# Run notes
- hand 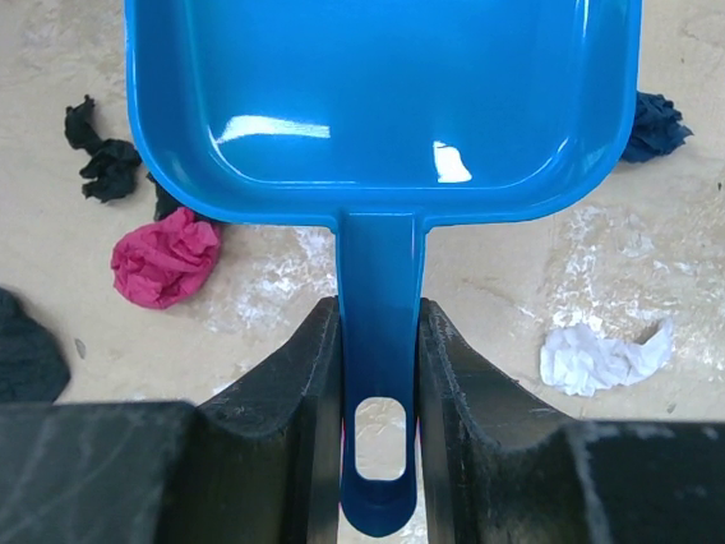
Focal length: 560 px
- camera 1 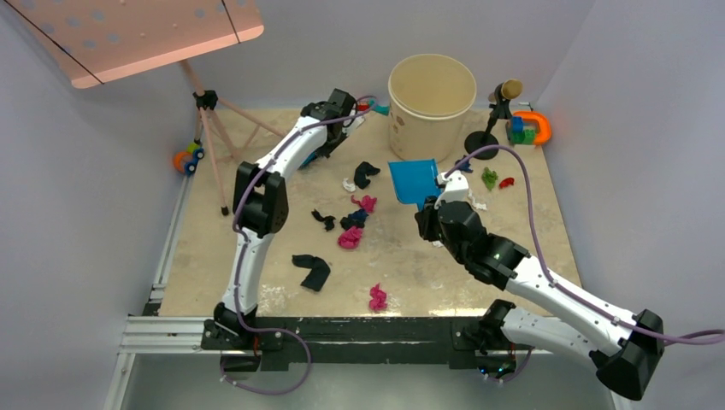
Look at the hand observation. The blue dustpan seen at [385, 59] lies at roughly 136 millimeters from the camera.
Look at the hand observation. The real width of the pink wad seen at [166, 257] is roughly 49 millimeters.
